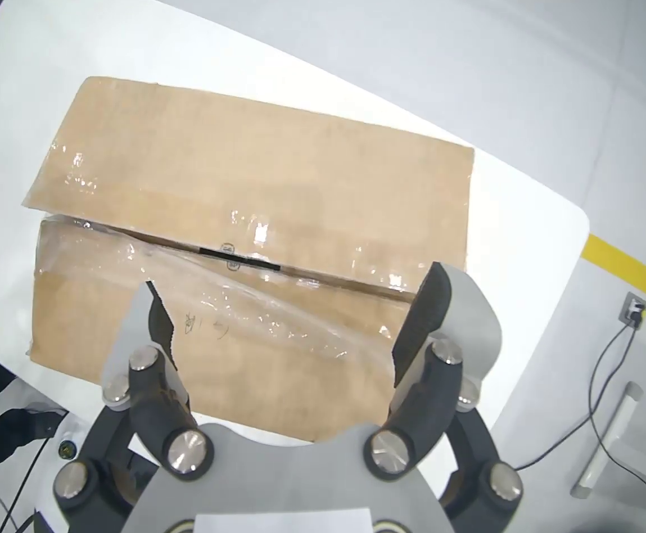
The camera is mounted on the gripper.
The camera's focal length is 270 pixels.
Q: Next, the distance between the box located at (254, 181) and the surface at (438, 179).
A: 131 mm
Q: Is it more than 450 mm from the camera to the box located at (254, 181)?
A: no
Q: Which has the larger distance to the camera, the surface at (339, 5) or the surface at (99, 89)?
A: the surface at (339, 5)
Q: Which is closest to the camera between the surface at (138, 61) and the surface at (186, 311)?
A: the surface at (186, 311)
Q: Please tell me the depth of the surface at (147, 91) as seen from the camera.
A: 186 mm
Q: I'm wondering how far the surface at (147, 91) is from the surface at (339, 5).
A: 1044 mm
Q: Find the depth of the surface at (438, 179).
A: 196 mm
